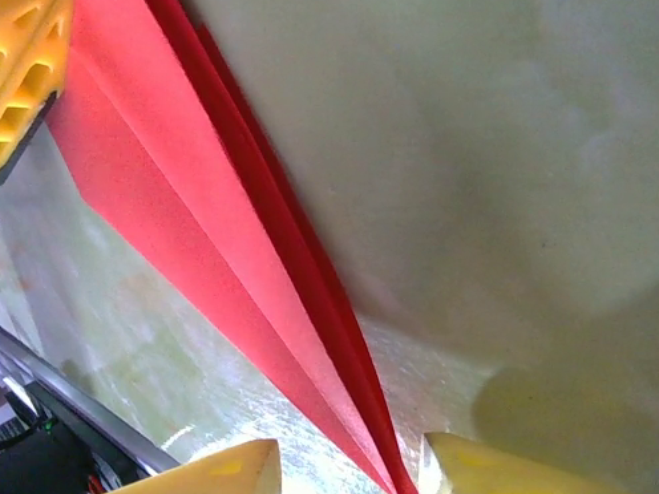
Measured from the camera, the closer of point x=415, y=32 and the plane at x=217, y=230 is point x=415, y=32.
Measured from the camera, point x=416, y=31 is 6.4 centimetres away.
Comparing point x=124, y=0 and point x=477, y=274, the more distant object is point x=124, y=0.
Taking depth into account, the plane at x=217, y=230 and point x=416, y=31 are 6.1 centimetres apart.
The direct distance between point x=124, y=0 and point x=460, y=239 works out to 7.6 centimetres.
